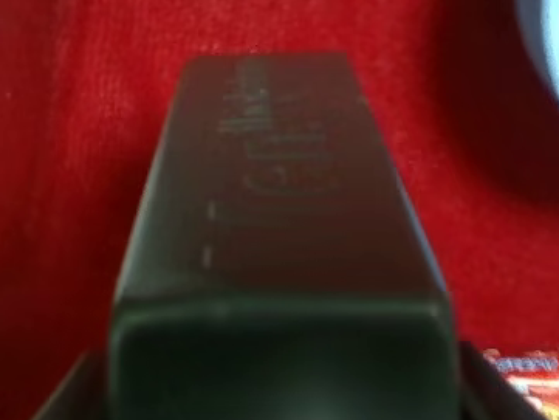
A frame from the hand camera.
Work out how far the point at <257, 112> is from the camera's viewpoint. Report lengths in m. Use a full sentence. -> The camera is separated from the point at <257, 112> by 0.150 meters.
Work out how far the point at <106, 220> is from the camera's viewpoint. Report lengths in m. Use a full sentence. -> The camera is separated from the point at <106, 220> by 0.296 meters.
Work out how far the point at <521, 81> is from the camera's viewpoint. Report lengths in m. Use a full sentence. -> The camera is separated from the point at <521, 81> by 0.281 meters.
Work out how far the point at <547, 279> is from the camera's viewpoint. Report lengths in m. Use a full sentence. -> The camera is separated from the point at <547, 279> by 0.307 meters.
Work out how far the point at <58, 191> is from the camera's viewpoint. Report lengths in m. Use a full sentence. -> The camera is separated from the point at <58, 191> by 0.293 meters.
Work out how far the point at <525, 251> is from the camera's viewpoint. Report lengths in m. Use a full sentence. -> The camera is separated from the point at <525, 251> by 0.303 meters.
